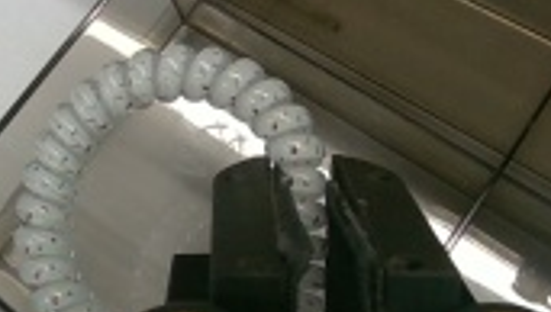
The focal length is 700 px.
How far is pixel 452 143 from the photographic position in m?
0.141

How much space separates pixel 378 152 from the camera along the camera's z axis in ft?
0.466

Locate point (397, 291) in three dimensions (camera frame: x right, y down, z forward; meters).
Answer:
(0.013, 0.014, 0.075)

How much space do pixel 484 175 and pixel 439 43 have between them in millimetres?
30

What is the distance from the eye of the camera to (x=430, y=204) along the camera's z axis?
0.450 ft

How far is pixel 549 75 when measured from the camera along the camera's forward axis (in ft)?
0.474

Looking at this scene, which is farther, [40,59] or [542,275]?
[40,59]

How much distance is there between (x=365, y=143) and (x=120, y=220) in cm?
5.1

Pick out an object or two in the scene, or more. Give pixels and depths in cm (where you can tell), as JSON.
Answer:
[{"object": "open drawer", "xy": [136, 197], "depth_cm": 13.9}, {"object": "white spiral hair tie", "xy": [91, 143]}]

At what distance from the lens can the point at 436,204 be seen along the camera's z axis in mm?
137

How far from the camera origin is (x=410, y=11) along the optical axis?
0.152 m

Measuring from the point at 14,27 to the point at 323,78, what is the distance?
0.074 metres

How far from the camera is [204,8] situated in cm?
15.5

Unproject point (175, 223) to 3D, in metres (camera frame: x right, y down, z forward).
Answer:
(-0.019, 0.013, 0.131)

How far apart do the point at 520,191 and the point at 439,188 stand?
1.5cm

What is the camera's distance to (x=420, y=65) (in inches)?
5.81
